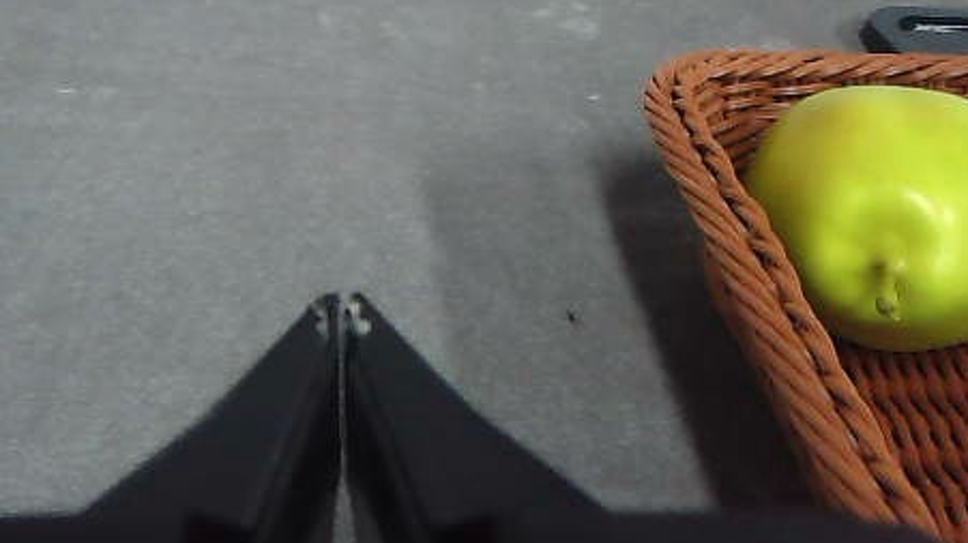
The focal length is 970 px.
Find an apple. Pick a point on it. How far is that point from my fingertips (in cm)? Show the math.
Where the fingertips would meet: at (341, 326), depth ≈ 13.3 cm
Apple: at (881, 183), depth ≈ 23.5 cm
Forward = object depth - fingertip depth = 23.5 - 13.3 = 10.2 cm
Right of the fingertips ≈ 12.9 cm
Down from the fingertips ≈ -1.4 cm
Distance = √(forward² + right² + down²) = √(10.2² + 12.9² + (-1.4)²) = 16.5 cm
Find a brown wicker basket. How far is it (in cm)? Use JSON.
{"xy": [863, 419], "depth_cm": 18.8}
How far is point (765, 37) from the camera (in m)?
0.455
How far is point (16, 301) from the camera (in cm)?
30.0
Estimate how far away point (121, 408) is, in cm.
26.6
